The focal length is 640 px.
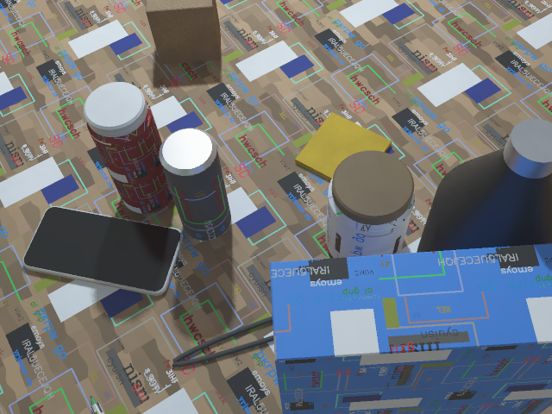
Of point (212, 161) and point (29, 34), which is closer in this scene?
point (212, 161)

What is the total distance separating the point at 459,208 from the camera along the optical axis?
1.309 ft

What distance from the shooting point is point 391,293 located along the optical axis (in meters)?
0.35

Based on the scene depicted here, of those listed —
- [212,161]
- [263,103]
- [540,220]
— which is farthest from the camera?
[263,103]

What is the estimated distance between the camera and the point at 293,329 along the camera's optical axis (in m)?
0.34

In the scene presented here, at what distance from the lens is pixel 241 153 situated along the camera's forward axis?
73.7 cm

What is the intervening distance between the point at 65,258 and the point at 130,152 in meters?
0.15

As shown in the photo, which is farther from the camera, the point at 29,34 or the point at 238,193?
the point at 29,34

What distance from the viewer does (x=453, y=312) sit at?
34.3 cm

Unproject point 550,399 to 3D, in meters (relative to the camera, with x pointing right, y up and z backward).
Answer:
(0.192, -0.135, -0.445)

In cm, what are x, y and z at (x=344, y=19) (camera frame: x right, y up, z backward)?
(9.0, 24.7, -84.0)

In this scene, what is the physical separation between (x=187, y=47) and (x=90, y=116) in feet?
0.82

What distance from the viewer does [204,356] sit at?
0.61 m

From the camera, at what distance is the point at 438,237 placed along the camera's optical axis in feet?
1.38

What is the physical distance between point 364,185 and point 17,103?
1.536 feet

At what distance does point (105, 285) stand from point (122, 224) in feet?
0.23

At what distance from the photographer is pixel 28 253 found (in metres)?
0.67
